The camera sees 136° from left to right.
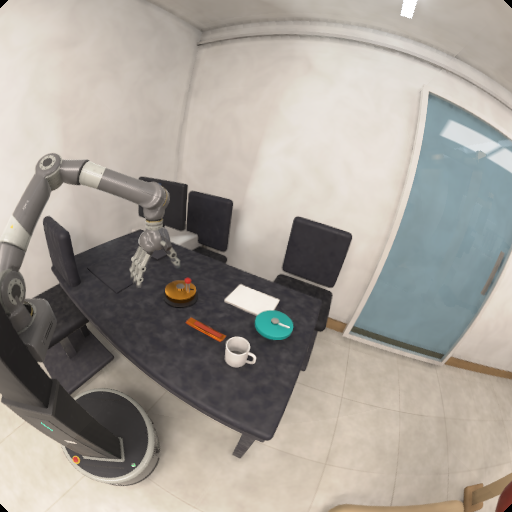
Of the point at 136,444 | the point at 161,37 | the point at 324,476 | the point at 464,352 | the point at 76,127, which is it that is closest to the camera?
the point at 136,444

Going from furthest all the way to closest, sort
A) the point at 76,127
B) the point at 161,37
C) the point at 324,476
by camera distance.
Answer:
the point at 161,37
the point at 76,127
the point at 324,476

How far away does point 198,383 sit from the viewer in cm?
65.8

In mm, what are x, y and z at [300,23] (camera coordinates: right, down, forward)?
(410, -2144, 1107)

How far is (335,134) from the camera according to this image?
1.477 m

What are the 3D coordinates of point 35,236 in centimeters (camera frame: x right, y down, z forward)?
(-161.3, -14.3, 97.3)

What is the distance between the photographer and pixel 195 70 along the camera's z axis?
1.669 m

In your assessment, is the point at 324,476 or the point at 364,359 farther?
the point at 364,359

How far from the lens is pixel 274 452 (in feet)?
3.129

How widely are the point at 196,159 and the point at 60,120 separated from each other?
4.740 feet

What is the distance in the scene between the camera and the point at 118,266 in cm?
117.9

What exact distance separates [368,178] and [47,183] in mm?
1937

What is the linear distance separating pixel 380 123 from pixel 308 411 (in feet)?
7.475

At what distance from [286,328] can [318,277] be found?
87.5cm

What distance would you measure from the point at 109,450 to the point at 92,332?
1295 mm

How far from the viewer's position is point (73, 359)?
1.077m

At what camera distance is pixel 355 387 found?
4.787ft

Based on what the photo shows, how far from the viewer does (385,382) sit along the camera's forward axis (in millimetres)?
1493

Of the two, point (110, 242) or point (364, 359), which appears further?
point (364, 359)

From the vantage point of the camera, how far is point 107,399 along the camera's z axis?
32.68 inches

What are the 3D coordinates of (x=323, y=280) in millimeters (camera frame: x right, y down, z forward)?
(548, 199, 1680)

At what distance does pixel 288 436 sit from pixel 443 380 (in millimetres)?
1880
